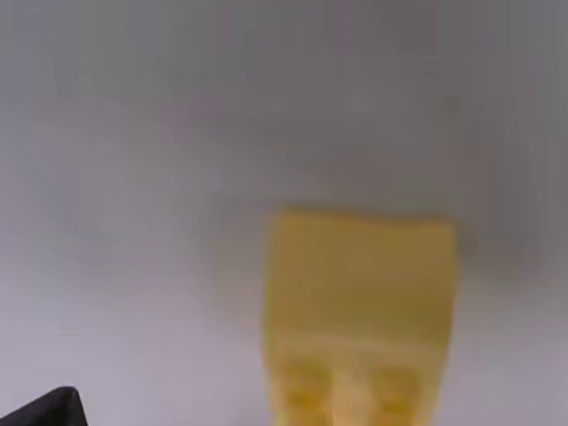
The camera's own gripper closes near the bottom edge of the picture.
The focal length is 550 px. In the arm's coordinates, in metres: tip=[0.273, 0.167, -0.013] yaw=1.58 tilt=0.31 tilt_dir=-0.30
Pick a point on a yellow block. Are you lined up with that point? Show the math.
Yellow block: pixel (362, 280)
Going straight down, the gripper lands at: (358, 380)
Error right in the picture ~ 0.000 m
Error up in the picture ~ 0.019 m
Picture right, in the arm's axes = (cos(yaw), sin(yaw)) = (cos(1.58), sin(1.58)) = (-0.009, 1.000)
Picture up, in the arm's axes = (-sin(yaw), cos(yaw)) = (-1.000, -0.009)
Move = error right * picture right + error up * picture up = 0.000 * (-0.009, 1.000) + 0.019 * (-1.000, -0.009) = (-0.019, 0.000) m
New position = tip + move = (0.273, 0.167) + (-0.019, 0.000) = (0.254, 0.167) m
Length of the move = sqrt((-0.019)**2 + 0.000**2) = 0.019 m
Lined up (within 0.02 m)? 0.019 < 0.02, so yes
